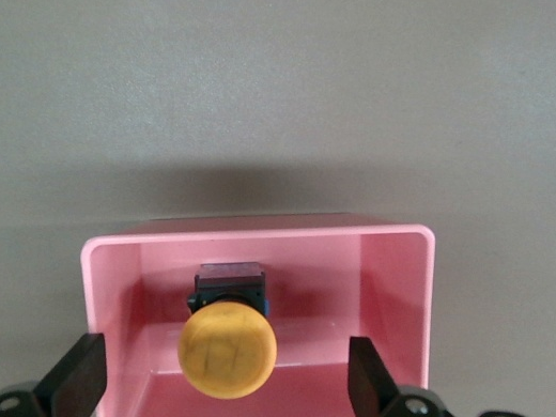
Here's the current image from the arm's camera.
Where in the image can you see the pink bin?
(395, 291)
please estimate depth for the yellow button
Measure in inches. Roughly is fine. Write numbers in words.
six inches
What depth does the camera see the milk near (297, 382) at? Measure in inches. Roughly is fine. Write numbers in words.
milk not found
